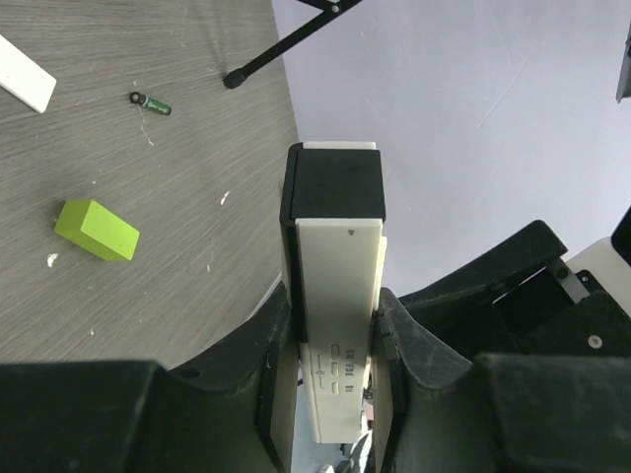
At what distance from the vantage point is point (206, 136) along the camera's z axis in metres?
0.482

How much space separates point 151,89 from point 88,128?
9.0cm

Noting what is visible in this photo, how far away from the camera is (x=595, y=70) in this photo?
0.622 metres

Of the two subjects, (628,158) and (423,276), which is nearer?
(628,158)

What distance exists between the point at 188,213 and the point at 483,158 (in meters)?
0.518

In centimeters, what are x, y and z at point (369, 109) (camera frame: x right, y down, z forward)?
(9.4, -21.8, 73.1)

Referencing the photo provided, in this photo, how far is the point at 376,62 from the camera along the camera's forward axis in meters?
0.694

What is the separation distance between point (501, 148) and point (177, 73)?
1.742 ft

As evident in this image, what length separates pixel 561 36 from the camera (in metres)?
0.614

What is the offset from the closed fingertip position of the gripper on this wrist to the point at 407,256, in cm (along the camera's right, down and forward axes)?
(18.0, 2.2, 69.4)

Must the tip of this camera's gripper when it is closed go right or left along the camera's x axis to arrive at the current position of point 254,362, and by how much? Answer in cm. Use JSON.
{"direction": "left", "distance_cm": 1.7}

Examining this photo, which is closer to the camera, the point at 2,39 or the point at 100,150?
the point at 2,39

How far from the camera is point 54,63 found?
12.08 inches

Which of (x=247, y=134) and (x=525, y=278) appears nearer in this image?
(x=525, y=278)

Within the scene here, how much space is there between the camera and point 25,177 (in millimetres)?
282

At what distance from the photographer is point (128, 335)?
0.355 metres

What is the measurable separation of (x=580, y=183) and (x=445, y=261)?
0.274 m

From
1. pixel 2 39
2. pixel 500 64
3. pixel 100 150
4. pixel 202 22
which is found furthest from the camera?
pixel 500 64

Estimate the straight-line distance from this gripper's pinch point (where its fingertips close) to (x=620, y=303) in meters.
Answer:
0.158

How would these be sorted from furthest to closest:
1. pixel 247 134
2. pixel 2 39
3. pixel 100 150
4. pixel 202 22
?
pixel 247 134 > pixel 202 22 > pixel 100 150 > pixel 2 39

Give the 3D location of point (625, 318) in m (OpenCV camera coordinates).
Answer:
(0.147, 0.039, 0.192)

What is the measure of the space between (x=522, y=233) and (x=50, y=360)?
1.007 ft

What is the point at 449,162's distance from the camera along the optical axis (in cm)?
73.9

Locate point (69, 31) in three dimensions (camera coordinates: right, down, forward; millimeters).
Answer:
(-179, -150, 320)

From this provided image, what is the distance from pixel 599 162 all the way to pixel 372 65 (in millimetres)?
412

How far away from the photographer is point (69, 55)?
12.54 inches

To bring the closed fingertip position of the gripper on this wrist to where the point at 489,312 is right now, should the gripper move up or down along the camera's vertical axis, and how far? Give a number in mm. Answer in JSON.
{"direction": "down", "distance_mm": 24}
